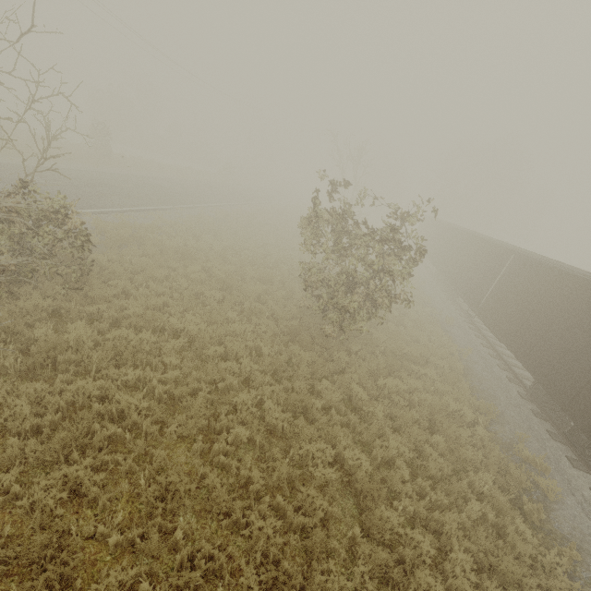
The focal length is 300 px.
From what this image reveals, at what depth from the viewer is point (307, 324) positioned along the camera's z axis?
457 inches

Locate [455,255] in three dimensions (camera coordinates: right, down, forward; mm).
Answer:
(12233, -3067, 22562)

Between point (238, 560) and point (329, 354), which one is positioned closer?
point (238, 560)

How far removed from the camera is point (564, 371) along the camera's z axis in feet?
30.8

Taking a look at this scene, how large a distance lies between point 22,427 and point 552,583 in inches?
385

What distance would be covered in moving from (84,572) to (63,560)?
1.65 feet

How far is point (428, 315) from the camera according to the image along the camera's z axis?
18.2 meters

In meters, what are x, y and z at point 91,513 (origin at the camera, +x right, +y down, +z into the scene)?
(-3.07, 3.29, 4.45)

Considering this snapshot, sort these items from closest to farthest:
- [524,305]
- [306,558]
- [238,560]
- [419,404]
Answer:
[238,560] → [306,558] → [419,404] → [524,305]

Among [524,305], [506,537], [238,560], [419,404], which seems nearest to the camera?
[238,560]

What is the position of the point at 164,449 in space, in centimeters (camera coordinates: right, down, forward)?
(-252, 296, 569)

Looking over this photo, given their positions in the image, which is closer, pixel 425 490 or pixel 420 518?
pixel 420 518

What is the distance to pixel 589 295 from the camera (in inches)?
380

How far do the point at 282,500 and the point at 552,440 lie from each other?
9.33 m

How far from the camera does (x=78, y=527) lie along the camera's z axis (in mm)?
4262

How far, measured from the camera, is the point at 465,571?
535 centimetres

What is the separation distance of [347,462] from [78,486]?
16.6 ft

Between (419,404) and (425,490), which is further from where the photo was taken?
(419,404)

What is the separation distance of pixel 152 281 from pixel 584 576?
43.0ft

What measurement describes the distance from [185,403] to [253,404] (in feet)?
5.53

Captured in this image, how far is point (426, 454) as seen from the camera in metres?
7.52

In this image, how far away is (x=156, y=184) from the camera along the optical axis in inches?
952
